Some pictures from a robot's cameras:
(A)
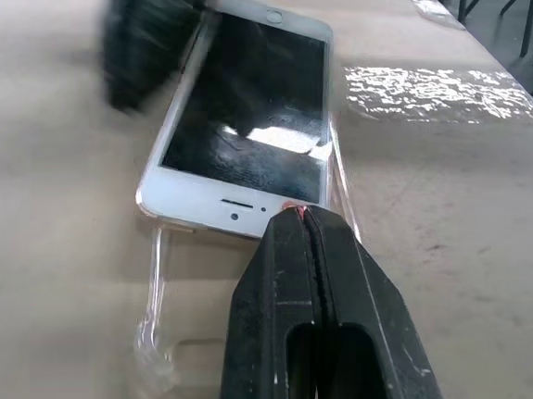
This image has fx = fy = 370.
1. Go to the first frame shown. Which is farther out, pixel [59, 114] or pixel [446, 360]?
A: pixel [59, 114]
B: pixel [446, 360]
A
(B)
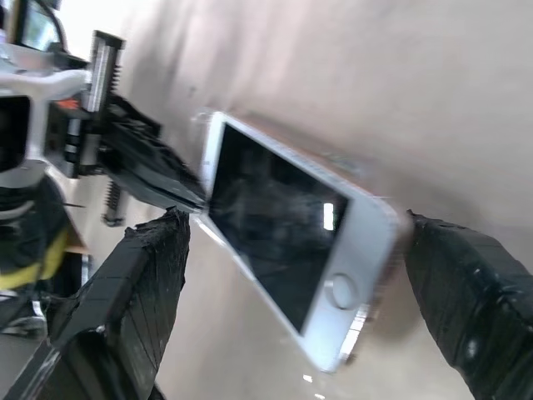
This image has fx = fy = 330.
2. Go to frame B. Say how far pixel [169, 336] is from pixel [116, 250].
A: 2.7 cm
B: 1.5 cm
A
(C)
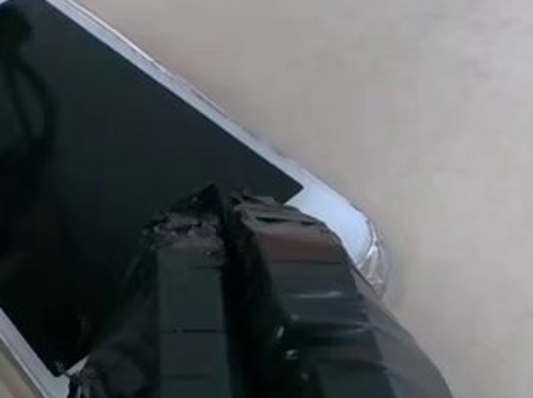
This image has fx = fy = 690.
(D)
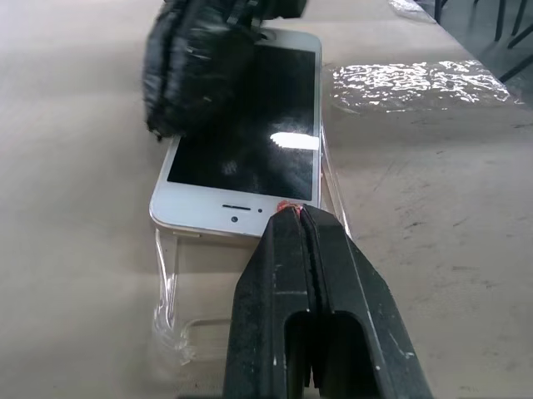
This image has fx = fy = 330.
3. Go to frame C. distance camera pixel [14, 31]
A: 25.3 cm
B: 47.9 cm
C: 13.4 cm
C
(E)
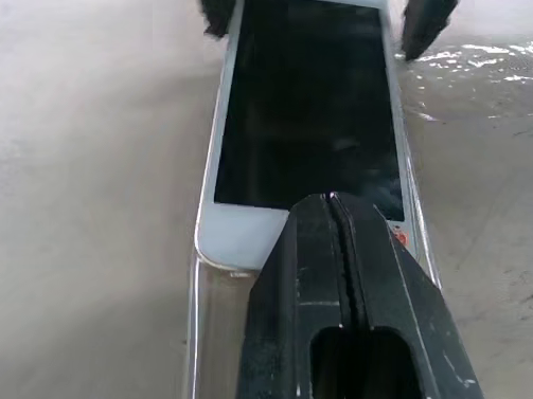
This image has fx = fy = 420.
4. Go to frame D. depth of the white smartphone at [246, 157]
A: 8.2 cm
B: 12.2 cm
B
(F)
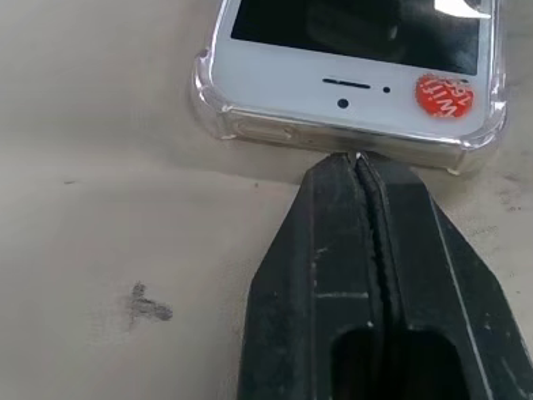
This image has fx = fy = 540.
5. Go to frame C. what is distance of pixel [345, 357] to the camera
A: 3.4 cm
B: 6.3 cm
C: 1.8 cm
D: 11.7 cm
B
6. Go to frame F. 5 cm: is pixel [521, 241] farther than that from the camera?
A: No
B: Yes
B
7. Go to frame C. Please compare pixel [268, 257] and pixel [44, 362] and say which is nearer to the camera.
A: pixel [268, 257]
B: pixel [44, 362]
A
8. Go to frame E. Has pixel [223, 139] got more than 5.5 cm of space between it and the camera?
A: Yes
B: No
A
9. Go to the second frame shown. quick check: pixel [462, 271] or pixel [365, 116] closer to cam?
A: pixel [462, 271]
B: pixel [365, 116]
A
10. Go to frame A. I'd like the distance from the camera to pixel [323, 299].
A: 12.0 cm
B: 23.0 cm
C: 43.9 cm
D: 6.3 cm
D
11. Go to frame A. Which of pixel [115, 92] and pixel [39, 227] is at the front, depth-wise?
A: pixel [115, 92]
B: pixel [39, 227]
B
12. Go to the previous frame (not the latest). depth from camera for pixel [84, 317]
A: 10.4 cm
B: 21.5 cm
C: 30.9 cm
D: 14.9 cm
A
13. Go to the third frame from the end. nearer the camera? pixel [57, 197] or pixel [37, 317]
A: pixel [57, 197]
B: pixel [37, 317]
B
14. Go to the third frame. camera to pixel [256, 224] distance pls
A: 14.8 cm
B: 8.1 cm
B
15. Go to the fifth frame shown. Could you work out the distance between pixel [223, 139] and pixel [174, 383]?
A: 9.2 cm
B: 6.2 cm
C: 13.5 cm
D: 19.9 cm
B
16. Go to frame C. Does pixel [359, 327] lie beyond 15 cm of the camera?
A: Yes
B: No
B
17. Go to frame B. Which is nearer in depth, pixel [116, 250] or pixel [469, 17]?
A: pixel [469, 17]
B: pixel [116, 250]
B
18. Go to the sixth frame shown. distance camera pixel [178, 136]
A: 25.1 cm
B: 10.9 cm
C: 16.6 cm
B
